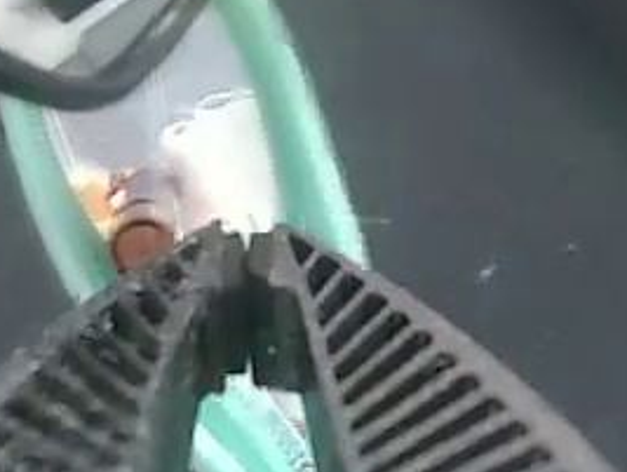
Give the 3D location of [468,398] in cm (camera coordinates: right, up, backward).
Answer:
(1.5, -1.5, -10.3)

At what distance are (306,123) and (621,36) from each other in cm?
37.2

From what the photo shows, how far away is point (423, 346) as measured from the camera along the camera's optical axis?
11.4 centimetres

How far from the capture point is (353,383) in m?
0.108

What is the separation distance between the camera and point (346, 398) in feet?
0.353

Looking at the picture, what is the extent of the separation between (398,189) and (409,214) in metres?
0.012

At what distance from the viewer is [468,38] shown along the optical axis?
470 mm

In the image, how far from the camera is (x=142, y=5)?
0.487 ft

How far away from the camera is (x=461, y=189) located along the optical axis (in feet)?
1.383

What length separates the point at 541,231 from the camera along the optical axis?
42.1 centimetres

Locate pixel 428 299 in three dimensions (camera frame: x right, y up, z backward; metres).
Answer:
(0.041, -0.023, -0.388)

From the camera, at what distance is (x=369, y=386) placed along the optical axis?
0.360ft

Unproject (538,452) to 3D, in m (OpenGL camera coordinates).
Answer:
(0.020, -0.019, -0.097)

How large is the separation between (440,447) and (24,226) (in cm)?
28.1

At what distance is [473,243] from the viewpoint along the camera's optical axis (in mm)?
408
